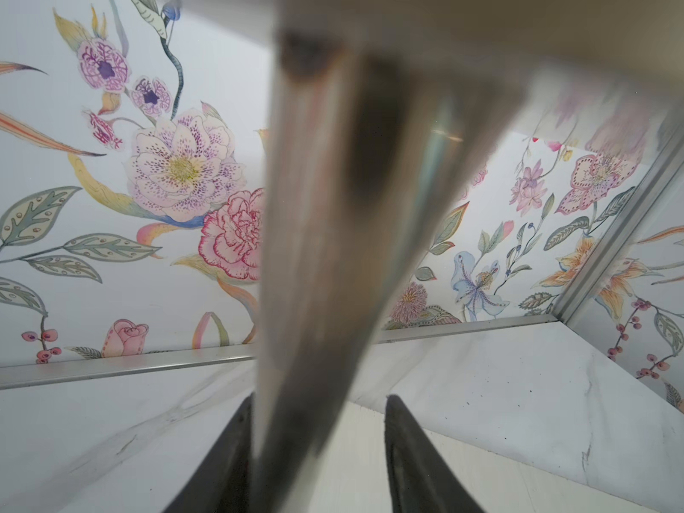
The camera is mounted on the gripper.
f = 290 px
- camera-nearest of the spot at (182,395) and the spot at (130,147): the spot at (130,147)
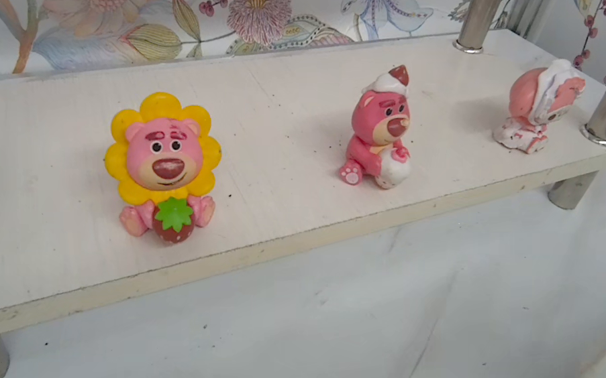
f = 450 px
- camera-nearest of the spot at (147,202) and the spot at (333,356): the spot at (147,202)
